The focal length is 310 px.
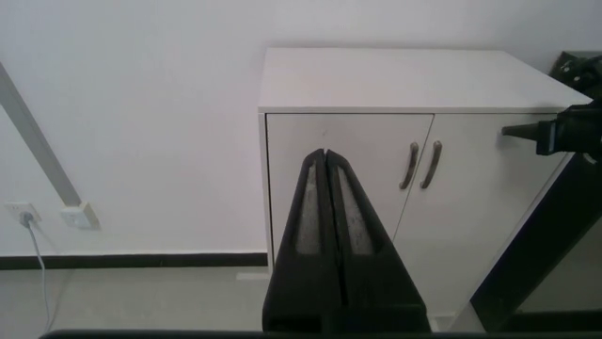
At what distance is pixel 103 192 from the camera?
81.5 centimetres

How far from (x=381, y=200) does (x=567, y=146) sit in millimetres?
250

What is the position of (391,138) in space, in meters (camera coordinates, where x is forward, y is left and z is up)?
(0.438, -0.131, 0.050)

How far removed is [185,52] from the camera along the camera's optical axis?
0.604 meters

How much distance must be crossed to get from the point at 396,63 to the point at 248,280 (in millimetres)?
779

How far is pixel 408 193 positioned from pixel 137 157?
62.5 centimetres

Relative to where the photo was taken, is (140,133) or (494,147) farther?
(140,133)

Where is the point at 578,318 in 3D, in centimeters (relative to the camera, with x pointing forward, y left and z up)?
(83.7, -76.2, -39.2)

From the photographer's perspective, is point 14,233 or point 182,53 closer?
point 182,53

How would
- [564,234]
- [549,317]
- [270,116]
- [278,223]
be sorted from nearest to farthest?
[270,116] < [278,223] < [564,234] < [549,317]

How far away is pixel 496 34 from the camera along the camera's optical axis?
61.3 cm

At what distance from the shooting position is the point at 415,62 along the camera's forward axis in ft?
1.776

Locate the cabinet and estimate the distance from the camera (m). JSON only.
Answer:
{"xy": [395, 80], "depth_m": 0.468}

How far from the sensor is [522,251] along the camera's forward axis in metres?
0.723

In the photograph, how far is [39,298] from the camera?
94.1 cm

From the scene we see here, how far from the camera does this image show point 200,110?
681 millimetres

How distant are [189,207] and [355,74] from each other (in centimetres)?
60.1

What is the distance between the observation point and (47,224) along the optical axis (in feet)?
2.906
